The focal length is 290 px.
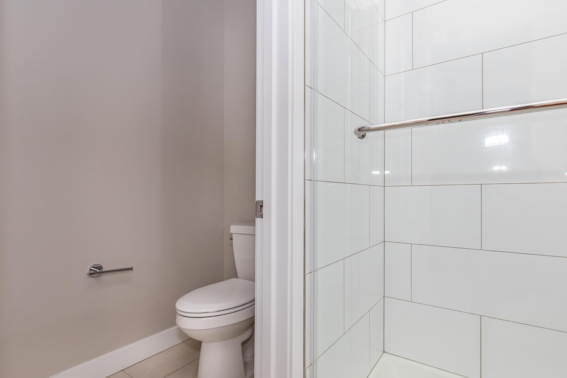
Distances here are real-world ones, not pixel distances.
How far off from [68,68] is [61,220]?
70 cm

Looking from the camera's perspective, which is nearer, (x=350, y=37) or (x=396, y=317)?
(x=350, y=37)

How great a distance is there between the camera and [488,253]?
1.05 metres

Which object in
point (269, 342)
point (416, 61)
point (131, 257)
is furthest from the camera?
point (131, 257)

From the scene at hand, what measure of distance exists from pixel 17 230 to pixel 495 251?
6.08 ft

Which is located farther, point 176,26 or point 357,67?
point 176,26

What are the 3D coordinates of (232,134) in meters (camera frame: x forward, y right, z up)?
(2.04, -0.36, 0.39)

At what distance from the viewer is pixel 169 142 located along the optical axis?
1.73 meters

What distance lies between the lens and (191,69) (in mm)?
1860

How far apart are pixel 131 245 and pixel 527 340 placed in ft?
5.76

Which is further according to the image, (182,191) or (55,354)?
(182,191)

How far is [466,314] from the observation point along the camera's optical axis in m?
1.09

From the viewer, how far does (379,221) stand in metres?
1.20

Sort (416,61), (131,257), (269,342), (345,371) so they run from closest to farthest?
(269,342)
(345,371)
(416,61)
(131,257)

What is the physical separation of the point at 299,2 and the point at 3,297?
4.97ft

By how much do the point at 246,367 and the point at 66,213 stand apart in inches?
44.6

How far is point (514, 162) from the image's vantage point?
1.01 metres

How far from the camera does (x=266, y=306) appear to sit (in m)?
0.79

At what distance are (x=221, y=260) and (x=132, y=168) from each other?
2.84 ft

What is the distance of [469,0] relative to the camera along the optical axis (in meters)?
1.10

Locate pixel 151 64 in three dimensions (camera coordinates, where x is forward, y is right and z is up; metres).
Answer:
(1.64, -0.76, 0.71)

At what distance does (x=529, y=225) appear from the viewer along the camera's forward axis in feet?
3.21

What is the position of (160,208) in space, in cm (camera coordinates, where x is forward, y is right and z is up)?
(168, -72, -11)
